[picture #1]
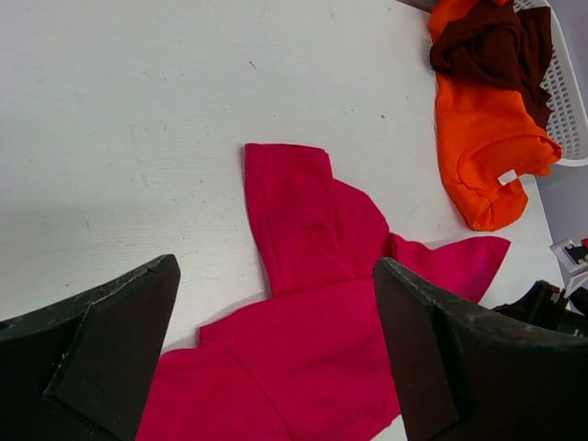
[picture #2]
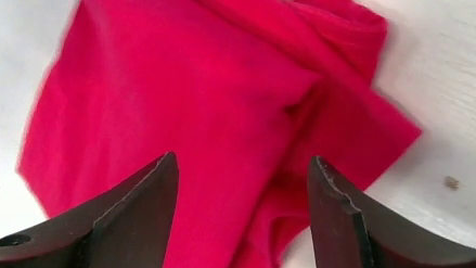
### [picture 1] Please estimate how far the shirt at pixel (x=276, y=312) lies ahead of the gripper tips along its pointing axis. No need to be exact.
Around 74 millimeters.

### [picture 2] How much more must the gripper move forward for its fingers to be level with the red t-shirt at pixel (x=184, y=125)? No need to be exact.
Around 60 millimeters.

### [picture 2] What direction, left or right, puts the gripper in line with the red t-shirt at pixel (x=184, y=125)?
Left.

